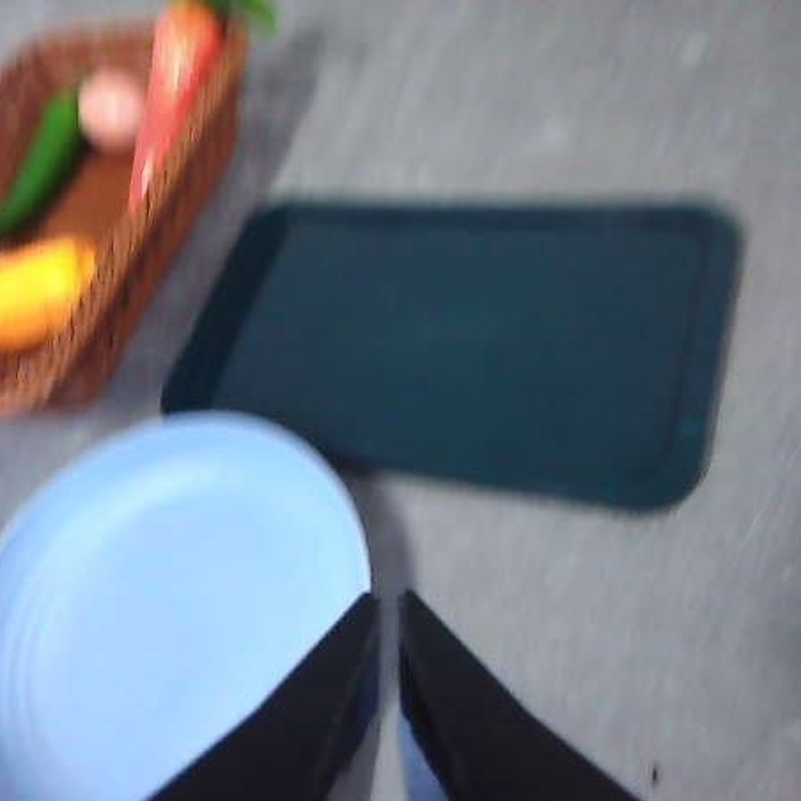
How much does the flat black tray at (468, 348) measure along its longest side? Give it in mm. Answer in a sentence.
In the real world, the longest dimension of the flat black tray at (468, 348) is about 266 mm.
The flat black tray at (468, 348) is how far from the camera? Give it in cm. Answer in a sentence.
From the viewpoint of this photo, the flat black tray at (468, 348) is 38 cm away.
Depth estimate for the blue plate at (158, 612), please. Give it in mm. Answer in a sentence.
Along the camera's viewing axis, the blue plate at (158, 612) is 364 mm out.
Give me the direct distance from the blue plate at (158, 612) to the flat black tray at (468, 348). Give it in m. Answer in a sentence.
The flat black tray at (468, 348) lies at a distance from the blue plate at (158, 612) of about 0.19 m.
